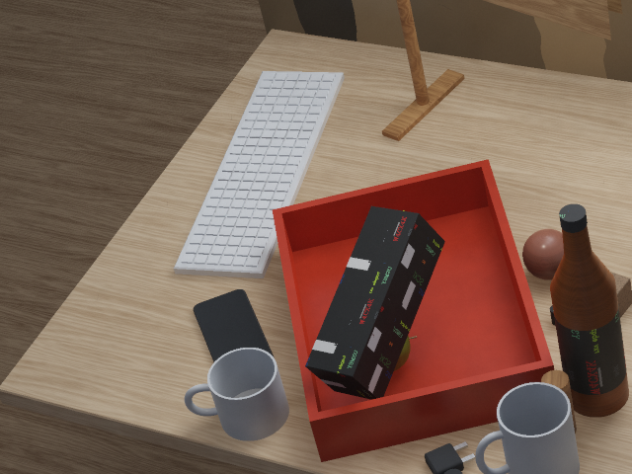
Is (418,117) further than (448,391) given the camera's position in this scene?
Yes

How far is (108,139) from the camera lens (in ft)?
14.075

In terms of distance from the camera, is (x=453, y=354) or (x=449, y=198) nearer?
(x=453, y=354)

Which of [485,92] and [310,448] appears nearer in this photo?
[310,448]

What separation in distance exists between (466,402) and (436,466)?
8.8 cm

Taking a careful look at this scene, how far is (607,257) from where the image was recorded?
8.474ft

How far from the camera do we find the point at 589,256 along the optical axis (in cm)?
224.2

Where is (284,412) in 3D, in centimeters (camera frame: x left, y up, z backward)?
(3.9, -22.0, -246.9)

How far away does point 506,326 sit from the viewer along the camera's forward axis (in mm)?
2521

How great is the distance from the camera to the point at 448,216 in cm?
269.6

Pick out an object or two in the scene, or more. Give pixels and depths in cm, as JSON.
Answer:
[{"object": "charger", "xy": [447, 458], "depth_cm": 235.7}, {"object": "mug", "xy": [533, 419], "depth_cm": 234.0}]

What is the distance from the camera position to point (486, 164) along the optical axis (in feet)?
8.695

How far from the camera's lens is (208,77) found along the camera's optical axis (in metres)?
4.387

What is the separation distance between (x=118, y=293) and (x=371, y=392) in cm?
48.7

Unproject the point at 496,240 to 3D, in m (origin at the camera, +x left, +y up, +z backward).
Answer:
(-0.242, -0.005, -2.643)

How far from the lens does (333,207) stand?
266.2 cm

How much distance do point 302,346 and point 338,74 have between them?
63.0cm
